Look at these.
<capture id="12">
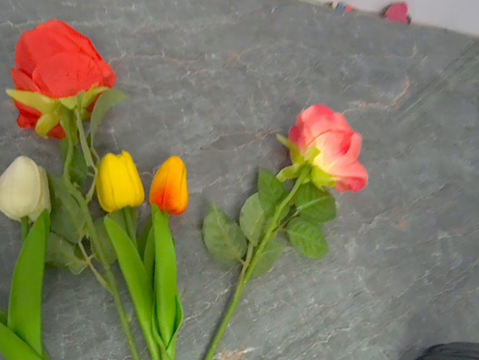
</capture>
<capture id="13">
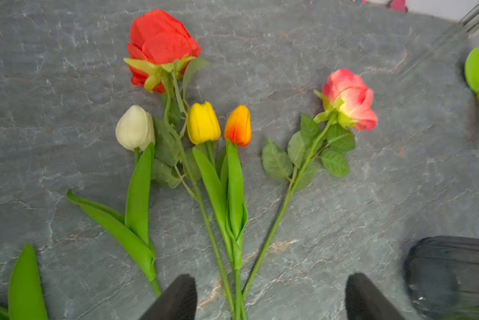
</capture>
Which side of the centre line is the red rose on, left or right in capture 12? left
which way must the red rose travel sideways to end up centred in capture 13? right
